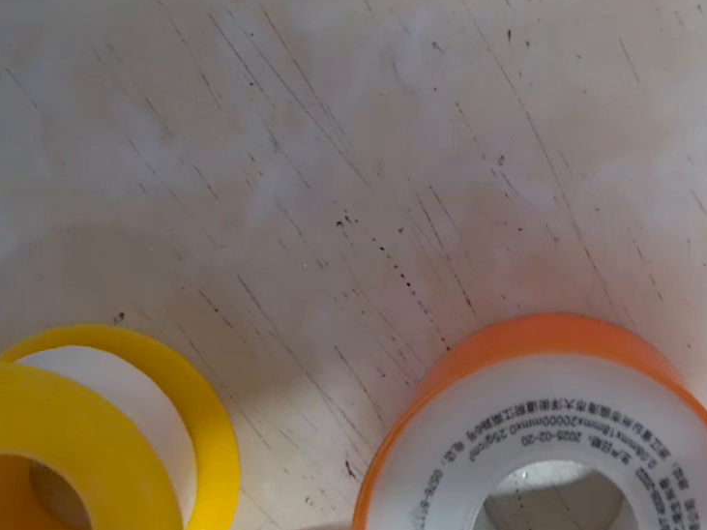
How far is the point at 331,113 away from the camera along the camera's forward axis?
0.429 feet

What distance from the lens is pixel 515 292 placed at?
0.416 ft

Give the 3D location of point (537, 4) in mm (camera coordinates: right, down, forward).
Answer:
(34, -46, 117)

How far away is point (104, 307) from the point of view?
0.15 meters

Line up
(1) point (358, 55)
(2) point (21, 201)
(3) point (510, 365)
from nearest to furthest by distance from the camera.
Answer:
(3) point (510, 365) → (1) point (358, 55) → (2) point (21, 201)

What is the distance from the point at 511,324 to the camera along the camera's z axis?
123mm

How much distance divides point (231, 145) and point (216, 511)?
6.8cm

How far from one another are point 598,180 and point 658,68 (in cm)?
2.3

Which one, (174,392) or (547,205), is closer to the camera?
(547,205)

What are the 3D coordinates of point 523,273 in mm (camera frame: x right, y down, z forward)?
(34, 1, 126)

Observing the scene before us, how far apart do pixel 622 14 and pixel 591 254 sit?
4.4cm

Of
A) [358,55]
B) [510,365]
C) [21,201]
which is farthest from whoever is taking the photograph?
[21,201]

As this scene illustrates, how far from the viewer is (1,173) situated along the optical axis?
14.9 centimetres

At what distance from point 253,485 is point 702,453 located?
0.298 feet

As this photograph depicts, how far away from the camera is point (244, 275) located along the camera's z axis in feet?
0.46

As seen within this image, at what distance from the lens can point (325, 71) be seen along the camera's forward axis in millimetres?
130

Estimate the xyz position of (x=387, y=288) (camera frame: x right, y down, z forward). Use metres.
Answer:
(0.008, 0.004, 0.133)

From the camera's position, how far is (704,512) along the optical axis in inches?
3.98

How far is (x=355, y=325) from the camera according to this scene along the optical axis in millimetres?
136

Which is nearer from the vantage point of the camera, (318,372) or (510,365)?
(510,365)

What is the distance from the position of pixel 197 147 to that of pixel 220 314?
3.1 centimetres

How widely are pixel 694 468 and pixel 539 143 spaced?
0.205ft
